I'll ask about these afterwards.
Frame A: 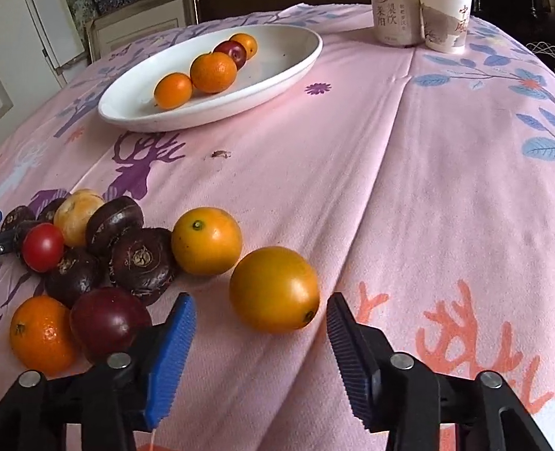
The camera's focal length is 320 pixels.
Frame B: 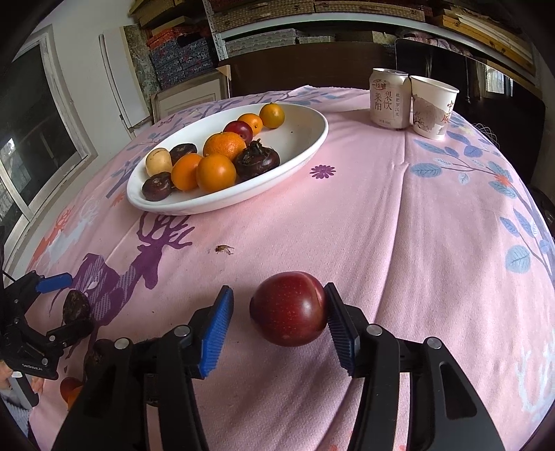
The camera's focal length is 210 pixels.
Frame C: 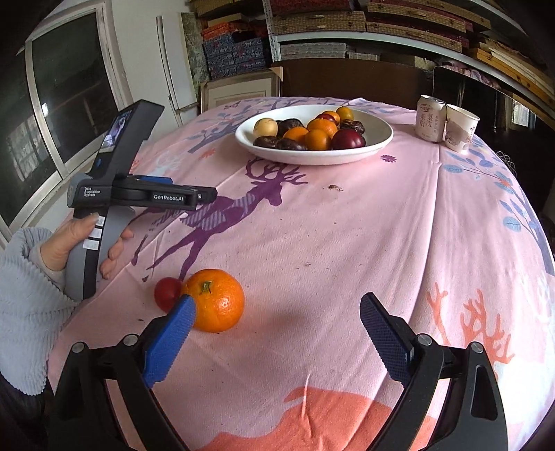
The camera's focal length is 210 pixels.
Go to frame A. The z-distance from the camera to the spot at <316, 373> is 4.9 inches.
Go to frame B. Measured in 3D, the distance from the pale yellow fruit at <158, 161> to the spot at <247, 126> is 4.6 inches.
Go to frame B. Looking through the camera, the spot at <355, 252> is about 5.5 inches away.
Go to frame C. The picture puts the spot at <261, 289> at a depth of 6.3 inches.
